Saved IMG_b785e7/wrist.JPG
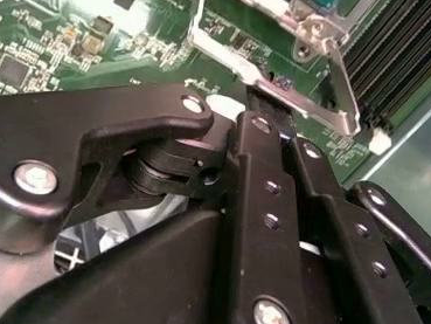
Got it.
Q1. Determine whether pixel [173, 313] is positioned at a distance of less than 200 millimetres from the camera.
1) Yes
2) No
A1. 1) Yes

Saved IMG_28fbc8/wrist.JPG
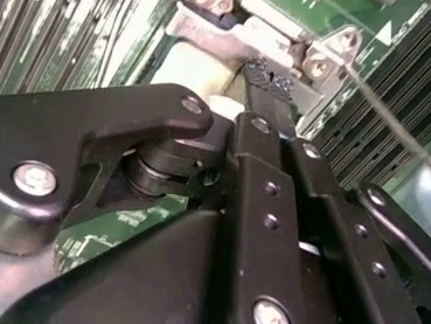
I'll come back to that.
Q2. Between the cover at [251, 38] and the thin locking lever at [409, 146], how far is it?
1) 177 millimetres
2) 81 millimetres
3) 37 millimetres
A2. 2) 81 millimetres

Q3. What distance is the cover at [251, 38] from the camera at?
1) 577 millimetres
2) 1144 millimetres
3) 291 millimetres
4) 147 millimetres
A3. 4) 147 millimetres

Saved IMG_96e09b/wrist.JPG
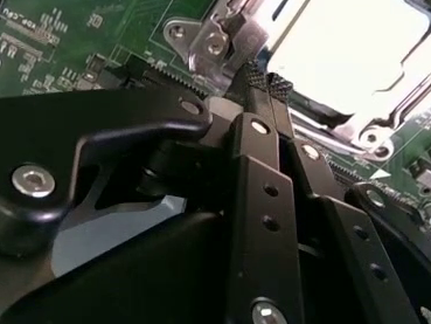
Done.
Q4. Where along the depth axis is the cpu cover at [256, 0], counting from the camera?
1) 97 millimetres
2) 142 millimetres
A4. 2) 142 millimetres

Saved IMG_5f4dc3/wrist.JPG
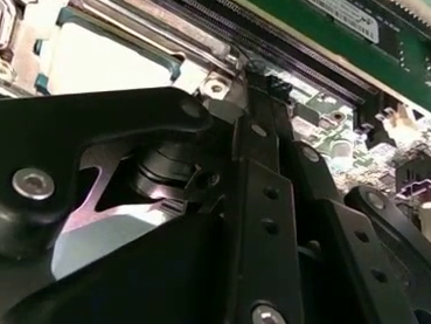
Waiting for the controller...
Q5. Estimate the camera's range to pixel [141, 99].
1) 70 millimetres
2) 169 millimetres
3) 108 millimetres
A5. 3) 108 millimetres

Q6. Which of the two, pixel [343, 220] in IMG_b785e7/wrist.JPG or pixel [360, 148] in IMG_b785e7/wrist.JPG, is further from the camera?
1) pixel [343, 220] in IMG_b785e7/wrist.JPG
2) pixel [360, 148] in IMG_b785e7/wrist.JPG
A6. 2) pixel [360, 148] in IMG_b785e7/wrist.JPG

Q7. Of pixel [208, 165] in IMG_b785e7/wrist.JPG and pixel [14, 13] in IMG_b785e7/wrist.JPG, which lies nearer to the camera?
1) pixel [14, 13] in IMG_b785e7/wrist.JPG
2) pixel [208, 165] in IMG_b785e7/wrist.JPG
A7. 2) pixel [208, 165] in IMG_b785e7/wrist.JPG

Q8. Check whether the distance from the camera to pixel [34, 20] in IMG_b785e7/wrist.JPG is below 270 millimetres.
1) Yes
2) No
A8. 1) Yes

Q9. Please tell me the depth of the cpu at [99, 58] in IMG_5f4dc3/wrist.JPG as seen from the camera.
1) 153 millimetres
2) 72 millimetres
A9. 1) 153 millimetres

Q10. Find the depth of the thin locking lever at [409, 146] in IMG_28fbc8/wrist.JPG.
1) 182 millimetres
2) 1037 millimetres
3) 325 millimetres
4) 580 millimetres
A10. 1) 182 millimetres

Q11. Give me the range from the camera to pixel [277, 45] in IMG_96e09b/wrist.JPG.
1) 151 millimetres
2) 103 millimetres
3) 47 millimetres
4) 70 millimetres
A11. 1) 151 millimetres

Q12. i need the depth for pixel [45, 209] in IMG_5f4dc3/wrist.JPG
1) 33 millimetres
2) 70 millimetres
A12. 2) 70 millimetres

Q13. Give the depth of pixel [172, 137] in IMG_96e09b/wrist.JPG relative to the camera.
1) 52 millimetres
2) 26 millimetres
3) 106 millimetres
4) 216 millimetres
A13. 3) 106 millimetres

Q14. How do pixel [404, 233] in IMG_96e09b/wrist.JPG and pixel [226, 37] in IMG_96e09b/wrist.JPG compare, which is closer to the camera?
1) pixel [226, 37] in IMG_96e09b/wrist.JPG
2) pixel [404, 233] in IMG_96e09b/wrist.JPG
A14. 2) pixel [404, 233] in IMG_96e09b/wrist.JPG

